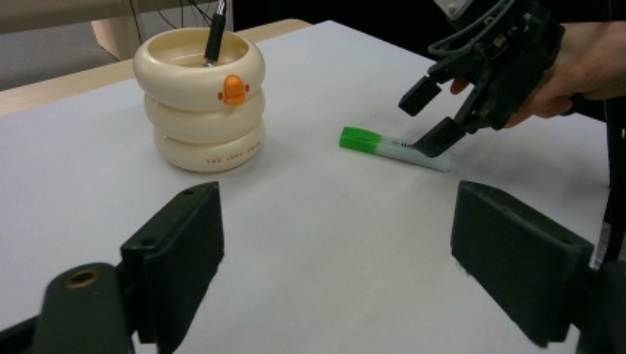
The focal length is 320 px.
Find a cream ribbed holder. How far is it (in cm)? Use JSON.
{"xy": [203, 99], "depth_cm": 23.4}
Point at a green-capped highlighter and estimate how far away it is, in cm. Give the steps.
Pixel: (359, 139)
Endpoints: (341, 135), (455, 163)
Apparent size = sqrt((455 - 341)^2 + (163 - 135)^2) = 117 px
Real size ≈ 12.4 cm
Distance from the camera = focal length * real size / apparent size = 320 * 12.4 / 117 = 33.9 cm
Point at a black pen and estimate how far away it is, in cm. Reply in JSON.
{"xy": [217, 21], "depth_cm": 25.8}
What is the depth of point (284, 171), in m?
0.30
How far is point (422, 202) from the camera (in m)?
0.29
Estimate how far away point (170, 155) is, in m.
0.28
